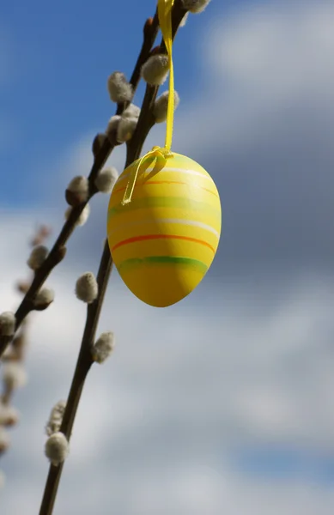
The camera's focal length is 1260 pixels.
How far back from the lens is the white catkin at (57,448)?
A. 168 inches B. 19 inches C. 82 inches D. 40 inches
B. 19 inches
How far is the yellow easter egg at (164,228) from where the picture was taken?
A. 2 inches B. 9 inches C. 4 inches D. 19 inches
D. 19 inches
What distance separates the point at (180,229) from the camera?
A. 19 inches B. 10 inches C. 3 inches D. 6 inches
A. 19 inches
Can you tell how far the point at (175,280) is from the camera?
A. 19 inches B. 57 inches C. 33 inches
A. 19 inches
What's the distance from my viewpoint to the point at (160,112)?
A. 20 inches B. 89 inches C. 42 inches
A. 20 inches
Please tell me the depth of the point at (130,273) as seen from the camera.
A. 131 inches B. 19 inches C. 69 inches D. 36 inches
B. 19 inches
